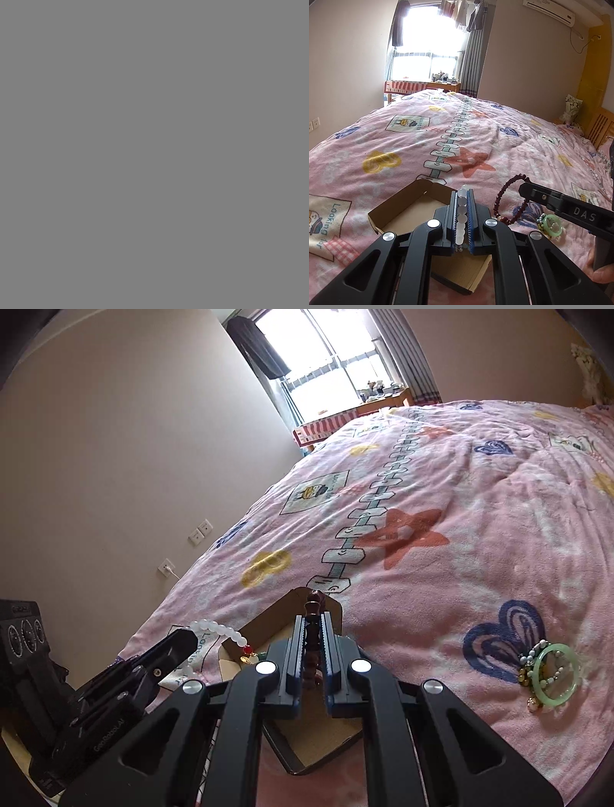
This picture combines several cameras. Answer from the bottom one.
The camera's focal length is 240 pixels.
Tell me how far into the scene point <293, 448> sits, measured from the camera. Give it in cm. Depth: 200.7 centimetres.
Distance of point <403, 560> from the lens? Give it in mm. Maybe 347 millimetres.
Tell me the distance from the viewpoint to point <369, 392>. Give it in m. Approximately 1.702 metres.
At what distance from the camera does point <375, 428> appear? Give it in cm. Close to 92.8 centimetres.
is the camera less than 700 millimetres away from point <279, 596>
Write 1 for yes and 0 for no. 1
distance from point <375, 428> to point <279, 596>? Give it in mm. Best guess: 916 millimetres.
